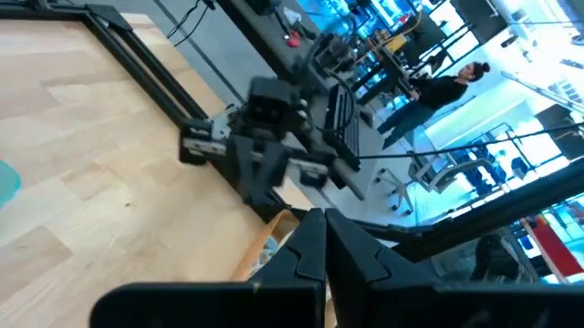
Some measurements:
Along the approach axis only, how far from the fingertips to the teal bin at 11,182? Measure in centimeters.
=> roughly 17.0 centimeters
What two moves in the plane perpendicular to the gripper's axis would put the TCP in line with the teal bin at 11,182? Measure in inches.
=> 11.5 inches left, 2.3 inches down
